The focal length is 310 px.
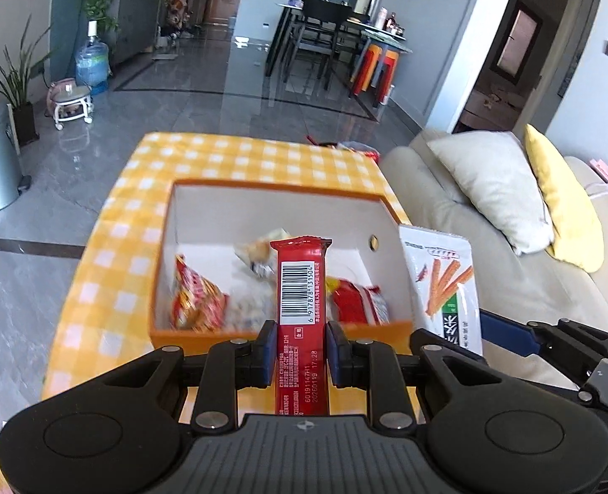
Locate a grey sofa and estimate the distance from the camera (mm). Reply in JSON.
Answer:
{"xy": [492, 276], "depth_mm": 595}

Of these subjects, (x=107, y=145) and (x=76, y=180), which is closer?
(x=76, y=180)

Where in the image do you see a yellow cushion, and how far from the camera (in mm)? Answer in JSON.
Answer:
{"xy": [564, 201], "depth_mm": 670}

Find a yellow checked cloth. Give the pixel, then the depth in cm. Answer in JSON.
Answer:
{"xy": [237, 155], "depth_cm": 64.2}

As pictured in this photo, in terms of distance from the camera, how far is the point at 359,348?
10.3cm

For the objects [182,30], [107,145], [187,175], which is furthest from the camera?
[182,30]

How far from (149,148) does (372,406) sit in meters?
0.683

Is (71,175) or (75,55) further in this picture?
(75,55)

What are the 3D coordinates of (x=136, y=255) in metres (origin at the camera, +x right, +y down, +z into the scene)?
(-0.236, 0.010, 0.397)

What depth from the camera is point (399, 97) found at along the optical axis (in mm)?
2587

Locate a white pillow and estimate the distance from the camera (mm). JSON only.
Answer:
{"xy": [492, 188], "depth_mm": 688}

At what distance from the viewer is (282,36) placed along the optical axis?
2.623 meters

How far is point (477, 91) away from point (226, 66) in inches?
102.38

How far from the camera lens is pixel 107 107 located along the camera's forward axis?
1589 mm

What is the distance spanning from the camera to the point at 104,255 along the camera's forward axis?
379mm

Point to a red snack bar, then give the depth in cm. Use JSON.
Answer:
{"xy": [302, 293], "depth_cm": 14.9}

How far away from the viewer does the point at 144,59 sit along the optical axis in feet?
8.305

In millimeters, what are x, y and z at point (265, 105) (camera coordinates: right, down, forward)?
(-276, -1012, 2063)

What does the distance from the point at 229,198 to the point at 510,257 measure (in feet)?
2.074

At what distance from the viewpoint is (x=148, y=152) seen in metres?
0.583

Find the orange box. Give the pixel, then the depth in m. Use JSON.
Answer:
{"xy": [274, 189], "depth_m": 0.397}

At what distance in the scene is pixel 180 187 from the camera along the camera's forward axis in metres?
0.363

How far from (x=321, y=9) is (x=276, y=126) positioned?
136.5 centimetres
